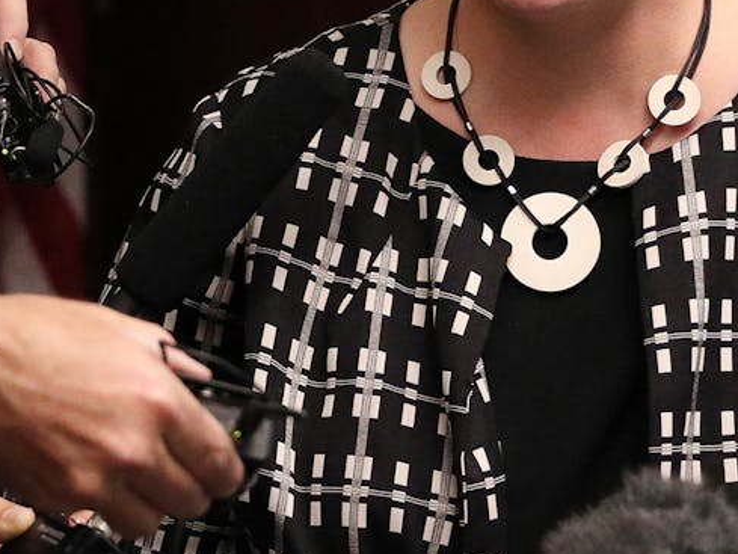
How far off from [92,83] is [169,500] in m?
3.29

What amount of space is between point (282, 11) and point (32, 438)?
2975 millimetres

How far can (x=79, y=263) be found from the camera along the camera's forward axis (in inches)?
157

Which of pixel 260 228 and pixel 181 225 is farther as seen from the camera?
pixel 260 228

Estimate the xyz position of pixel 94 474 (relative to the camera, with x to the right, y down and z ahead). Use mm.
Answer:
(-155, 112, 1284)

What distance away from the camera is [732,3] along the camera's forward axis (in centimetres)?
205

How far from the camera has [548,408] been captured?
6.19 ft

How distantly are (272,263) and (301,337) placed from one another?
0.07 meters

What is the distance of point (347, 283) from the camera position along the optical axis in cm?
193

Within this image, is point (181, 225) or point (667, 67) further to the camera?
point (667, 67)

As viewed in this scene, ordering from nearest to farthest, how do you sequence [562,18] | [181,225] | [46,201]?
[181,225] < [562,18] < [46,201]

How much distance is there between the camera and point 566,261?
1926 millimetres

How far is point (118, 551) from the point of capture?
1533 millimetres

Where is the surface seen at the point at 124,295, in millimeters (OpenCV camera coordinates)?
(-173, 13, 1598)

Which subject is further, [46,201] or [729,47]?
[46,201]

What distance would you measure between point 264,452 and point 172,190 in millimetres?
604

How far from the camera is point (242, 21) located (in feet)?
14.0

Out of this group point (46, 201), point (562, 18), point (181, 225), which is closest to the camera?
point (181, 225)

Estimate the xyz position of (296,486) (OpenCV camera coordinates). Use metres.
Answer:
(-0.06, 0.17, 1.87)

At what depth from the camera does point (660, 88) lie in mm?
1971

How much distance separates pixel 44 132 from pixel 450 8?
0.57 meters

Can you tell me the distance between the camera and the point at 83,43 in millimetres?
4318

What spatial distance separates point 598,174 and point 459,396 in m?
0.24
